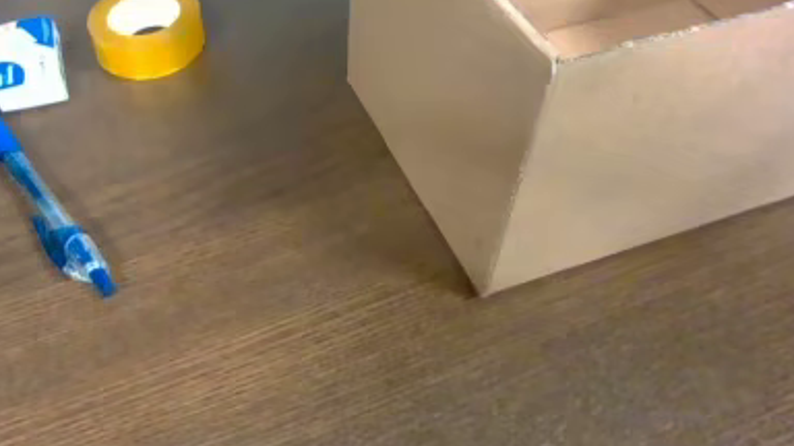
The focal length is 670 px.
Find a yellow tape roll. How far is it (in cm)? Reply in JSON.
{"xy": [147, 29], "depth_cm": 31.9}
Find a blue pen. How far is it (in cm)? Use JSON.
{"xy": [69, 246], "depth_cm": 25.4}
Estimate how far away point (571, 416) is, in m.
0.22
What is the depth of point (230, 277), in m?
0.25
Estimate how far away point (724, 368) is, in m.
0.22
